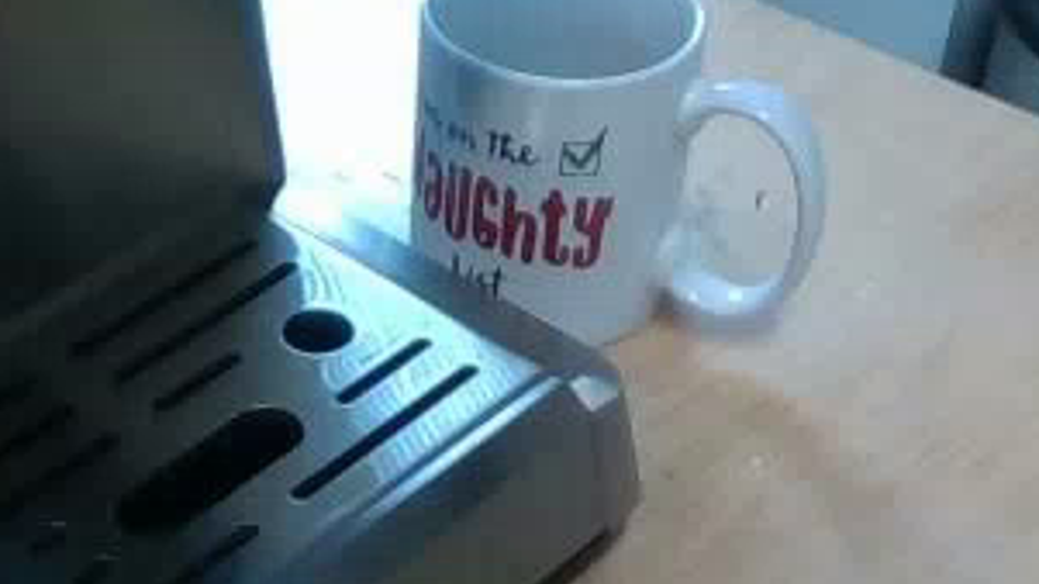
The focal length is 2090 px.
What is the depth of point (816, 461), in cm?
58.0
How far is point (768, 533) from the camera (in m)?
0.558
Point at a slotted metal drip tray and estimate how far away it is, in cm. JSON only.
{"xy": [136, 464], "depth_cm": 49.7}
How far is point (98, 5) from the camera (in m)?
0.497
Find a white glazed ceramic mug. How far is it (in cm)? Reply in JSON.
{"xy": [567, 101], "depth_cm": 55.6}
